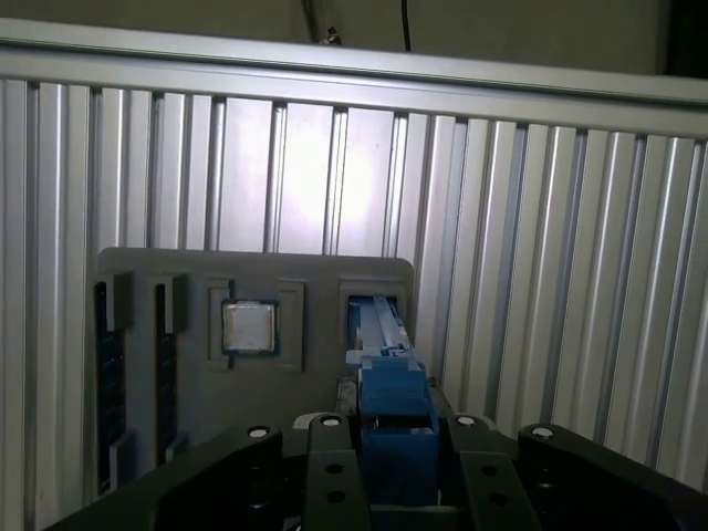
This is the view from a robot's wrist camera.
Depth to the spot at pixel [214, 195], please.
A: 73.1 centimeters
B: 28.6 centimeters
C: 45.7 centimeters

B

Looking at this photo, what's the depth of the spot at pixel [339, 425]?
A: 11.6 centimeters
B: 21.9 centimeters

A

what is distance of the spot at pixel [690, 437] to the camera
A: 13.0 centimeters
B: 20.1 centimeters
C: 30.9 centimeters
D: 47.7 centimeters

C

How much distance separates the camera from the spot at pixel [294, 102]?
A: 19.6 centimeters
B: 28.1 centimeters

B

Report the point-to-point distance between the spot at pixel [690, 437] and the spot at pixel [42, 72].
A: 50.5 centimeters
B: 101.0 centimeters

A

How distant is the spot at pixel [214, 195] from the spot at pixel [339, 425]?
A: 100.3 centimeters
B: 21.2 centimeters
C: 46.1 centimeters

B

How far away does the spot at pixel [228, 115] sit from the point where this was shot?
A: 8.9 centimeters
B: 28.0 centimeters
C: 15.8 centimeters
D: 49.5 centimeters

B

